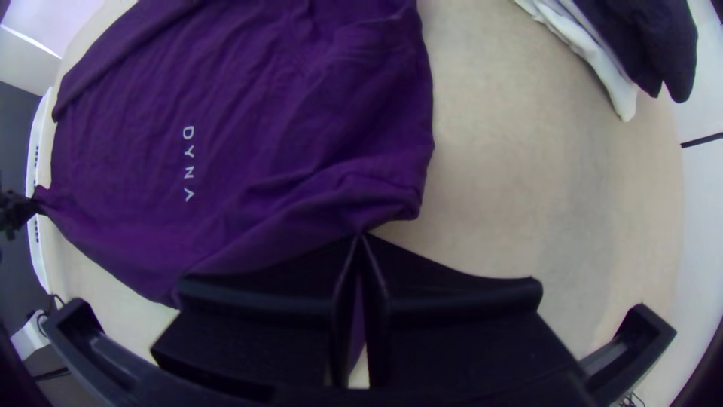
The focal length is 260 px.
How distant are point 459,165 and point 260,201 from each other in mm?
122

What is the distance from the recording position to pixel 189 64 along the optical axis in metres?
0.172

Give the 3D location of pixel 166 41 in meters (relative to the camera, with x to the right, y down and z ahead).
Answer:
(-0.197, -0.132, 0.180)

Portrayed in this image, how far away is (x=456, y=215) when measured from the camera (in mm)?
150

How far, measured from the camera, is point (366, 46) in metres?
0.135

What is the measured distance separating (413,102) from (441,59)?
0.046 metres

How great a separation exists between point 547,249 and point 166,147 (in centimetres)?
30.4

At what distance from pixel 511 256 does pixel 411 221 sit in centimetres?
7.4

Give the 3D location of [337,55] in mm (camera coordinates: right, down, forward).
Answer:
(-14, -67, 136)

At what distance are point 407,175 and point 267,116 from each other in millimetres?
100

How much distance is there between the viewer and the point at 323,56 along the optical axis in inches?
5.90

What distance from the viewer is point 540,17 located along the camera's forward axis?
14.5cm

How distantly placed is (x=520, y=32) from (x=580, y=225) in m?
0.157

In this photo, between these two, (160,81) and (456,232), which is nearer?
(456,232)

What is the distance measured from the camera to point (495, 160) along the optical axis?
0.494ft

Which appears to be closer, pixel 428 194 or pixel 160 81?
pixel 428 194

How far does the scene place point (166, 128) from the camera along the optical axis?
0.171 m

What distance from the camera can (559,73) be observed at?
5.94 inches

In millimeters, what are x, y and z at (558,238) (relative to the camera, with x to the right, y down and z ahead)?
(139, 47, 140)

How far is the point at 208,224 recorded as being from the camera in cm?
15.5

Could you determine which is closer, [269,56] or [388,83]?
[388,83]
